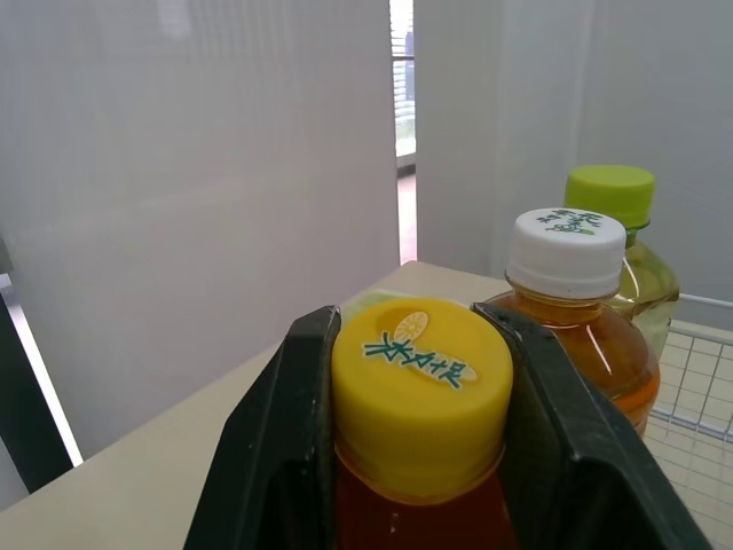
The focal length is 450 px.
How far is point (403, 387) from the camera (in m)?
0.069
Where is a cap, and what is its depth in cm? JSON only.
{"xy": [420, 369], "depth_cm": 7.2}
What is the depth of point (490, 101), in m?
0.805
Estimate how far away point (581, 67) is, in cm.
75.7
